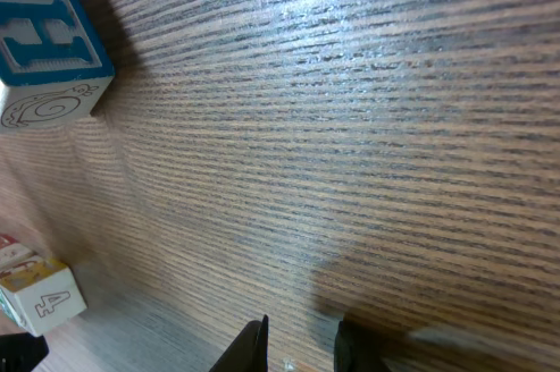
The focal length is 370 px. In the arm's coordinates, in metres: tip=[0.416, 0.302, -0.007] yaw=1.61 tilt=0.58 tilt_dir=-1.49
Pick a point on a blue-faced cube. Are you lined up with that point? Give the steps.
Blue-faced cube: at (25, 55)
Going straight down, the gripper lands at: (317, 320)
Offset right in the image: about -0.077 m
Offset up in the image: about 0.066 m
Image right, in the arm's axes = (cos(yaw), sin(yaw)) = (cos(1.61), sin(1.61)) = (-0.039, 0.999)
Image up, in the arm's axes = (-sin(yaw), cos(yaw)) = (-0.999, -0.039)
Move = offset right * image right + offset up * image up = -0.077 * (-0.039, 0.999) + 0.066 * (-0.999, -0.039) = (-0.063, -0.079) m
Goal = tip + move = (0.416, 0.302) + (-0.063, -0.079) = (0.353, 0.223) m
Length of the move = sqrt((-0.063)^2 + (-0.079)^2) = 0.101 m
Lined up (within 0.02 m)? 0.101 >= 0.02, so no
